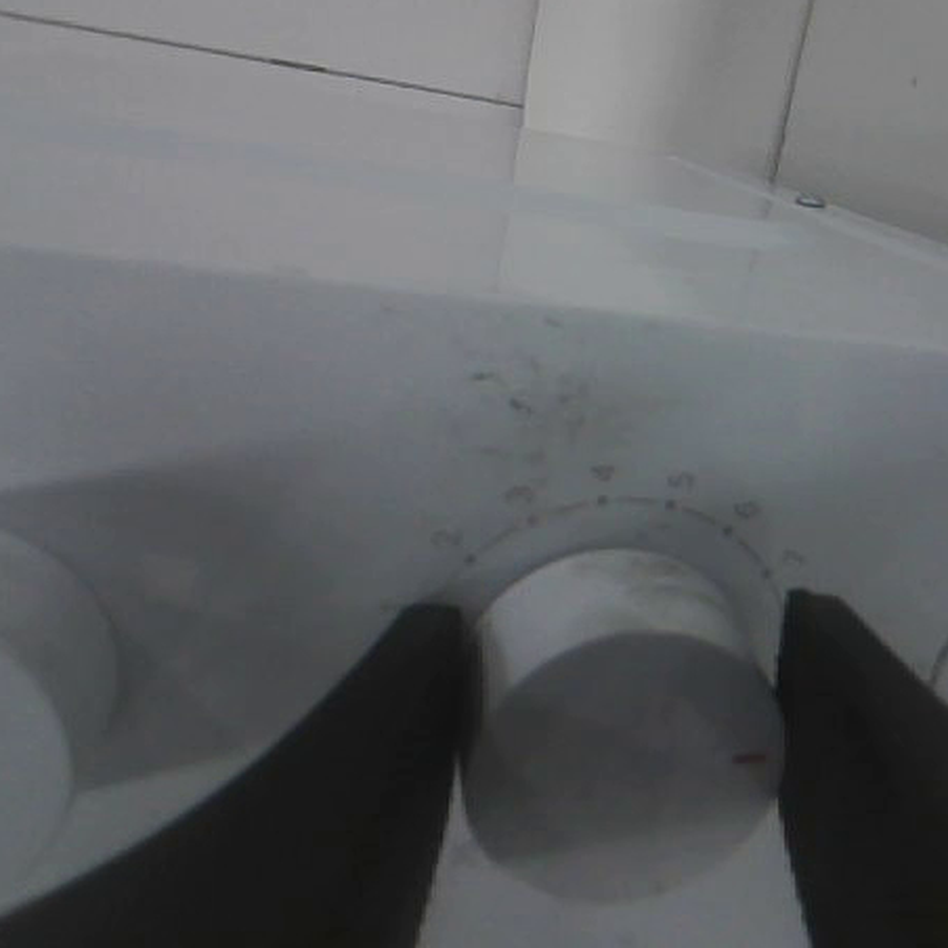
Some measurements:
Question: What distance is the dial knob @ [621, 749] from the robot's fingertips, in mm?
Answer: The dial knob @ [621, 749] is 11 millimetres away.

